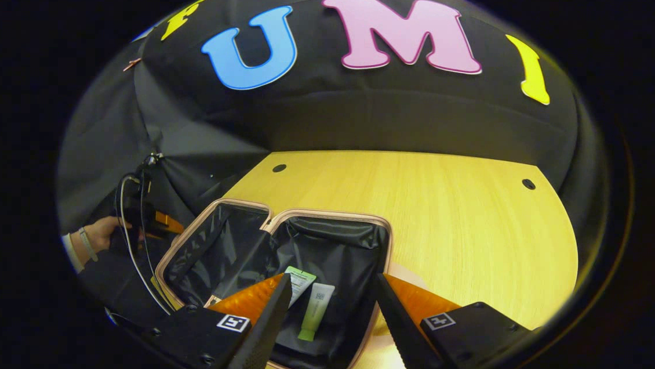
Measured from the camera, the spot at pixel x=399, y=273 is 0.252 m away.
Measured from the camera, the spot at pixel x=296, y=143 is 0.648 m away.
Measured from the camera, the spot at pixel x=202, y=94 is 0.466 m away.
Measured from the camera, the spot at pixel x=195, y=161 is 0.580 m away.
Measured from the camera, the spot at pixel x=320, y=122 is 0.554 m away.
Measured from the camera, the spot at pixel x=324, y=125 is 0.559 m away.
